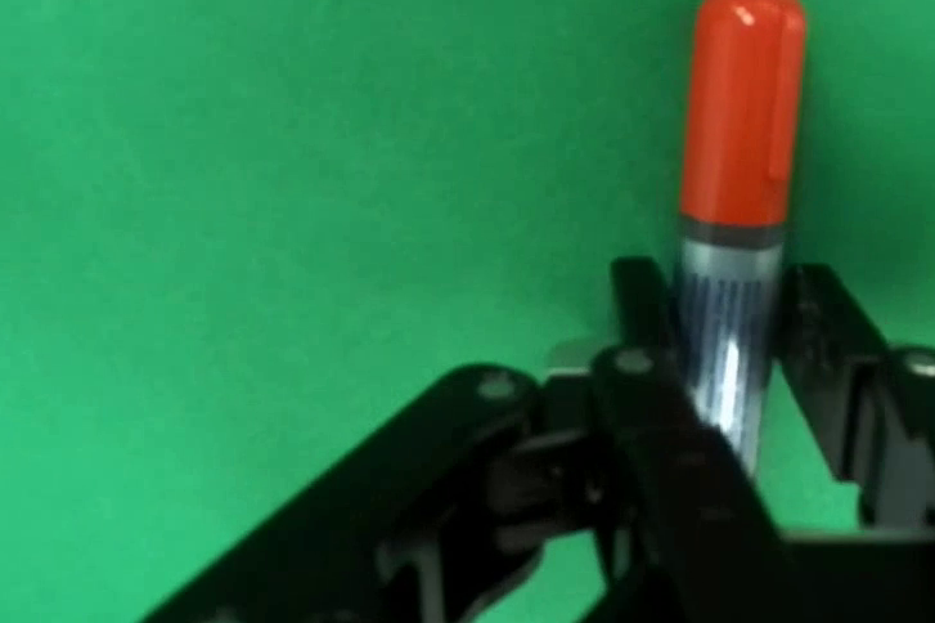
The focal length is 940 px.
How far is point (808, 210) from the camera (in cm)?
17.0
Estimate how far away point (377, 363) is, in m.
0.17
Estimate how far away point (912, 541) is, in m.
0.10
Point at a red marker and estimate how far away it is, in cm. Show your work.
Pixel: (753, 22)
Edge pixels: (682, 225), (783, 233)
Span in pixels = sqrt((783 - 682)**2 + (233 - 225)**2) = 101 px
Real span ~ 1.7 cm
Distance from the camera = focal length * real span / span in pixels = 940 * 1.7 / 101 = 15.8 cm
